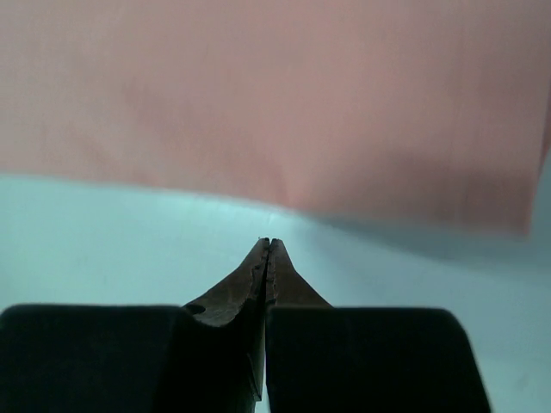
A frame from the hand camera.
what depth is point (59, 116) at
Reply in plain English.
About 18.8 cm.

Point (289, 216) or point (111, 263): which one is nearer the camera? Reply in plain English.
That's point (289, 216).

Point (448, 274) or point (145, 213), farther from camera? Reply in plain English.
Point (145, 213) lies farther out.

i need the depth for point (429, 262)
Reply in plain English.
About 16.1 cm from the camera.

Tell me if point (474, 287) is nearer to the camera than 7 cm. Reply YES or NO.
NO.

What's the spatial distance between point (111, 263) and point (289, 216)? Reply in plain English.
Estimated: 13.4 cm.

